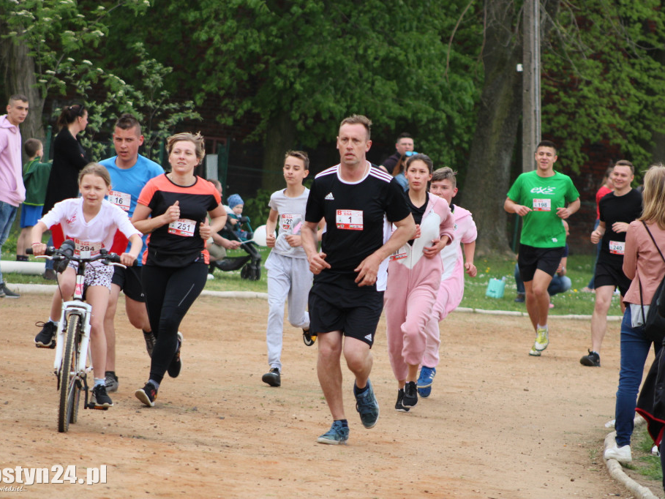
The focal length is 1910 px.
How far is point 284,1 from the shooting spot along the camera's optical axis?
49.7 m

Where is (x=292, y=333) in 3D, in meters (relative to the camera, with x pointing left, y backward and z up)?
(0.53, -25.33, -1.11)

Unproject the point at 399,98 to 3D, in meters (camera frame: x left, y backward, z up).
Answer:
(-1.77, -50.18, 3.97)

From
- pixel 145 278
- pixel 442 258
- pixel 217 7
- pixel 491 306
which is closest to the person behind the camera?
pixel 145 278

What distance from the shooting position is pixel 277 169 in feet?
172

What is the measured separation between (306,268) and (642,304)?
5.72 meters

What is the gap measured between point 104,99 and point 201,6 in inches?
280

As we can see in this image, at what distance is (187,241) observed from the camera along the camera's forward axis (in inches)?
578

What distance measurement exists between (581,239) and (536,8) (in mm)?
23347

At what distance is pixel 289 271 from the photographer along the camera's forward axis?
17928mm

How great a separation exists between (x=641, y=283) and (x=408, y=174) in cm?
354

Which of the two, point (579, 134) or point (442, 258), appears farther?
point (579, 134)

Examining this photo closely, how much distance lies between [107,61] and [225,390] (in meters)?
36.1

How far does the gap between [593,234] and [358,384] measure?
28.3 ft

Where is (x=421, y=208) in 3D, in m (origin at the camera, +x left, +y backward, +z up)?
(-0.76, -16.18, 0.34)

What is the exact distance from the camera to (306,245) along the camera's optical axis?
1335cm

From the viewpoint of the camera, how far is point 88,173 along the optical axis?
548 inches

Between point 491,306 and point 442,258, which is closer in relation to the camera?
point 442,258

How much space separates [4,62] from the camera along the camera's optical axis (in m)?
45.4

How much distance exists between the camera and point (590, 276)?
47.7 metres

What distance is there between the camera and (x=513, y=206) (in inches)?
889

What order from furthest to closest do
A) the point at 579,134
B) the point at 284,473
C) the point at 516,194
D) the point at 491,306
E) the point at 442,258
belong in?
the point at 579,134 → the point at 491,306 → the point at 516,194 → the point at 442,258 → the point at 284,473
